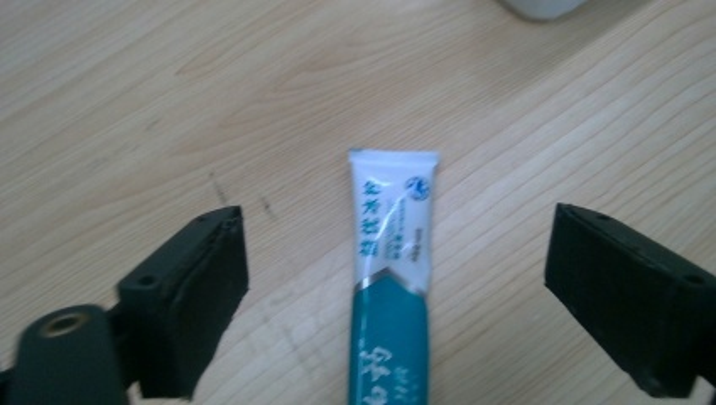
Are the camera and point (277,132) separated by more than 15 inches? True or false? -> false
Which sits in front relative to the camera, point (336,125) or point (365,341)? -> point (365,341)
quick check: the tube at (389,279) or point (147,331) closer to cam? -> point (147,331)
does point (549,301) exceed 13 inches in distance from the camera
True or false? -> false
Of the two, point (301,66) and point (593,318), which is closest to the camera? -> point (593,318)
